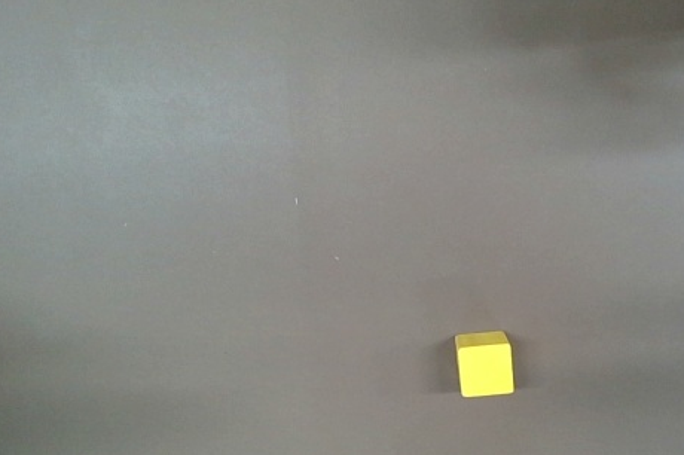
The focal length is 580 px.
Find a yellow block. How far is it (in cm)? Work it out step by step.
Position in the image: (486, 372)
Opposite edges: (459, 366), (512, 361)
Span in the image = √((512 − 459)² + (366 − 361)²) = 53 px
True span ≈ 5.0 cm
Distance from the camera = focal length × true span / span in the image = 580 × 5.0 / 53 = 54.7 cm
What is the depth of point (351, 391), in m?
0.599
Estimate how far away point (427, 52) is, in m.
0.538
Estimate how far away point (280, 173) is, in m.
0.561
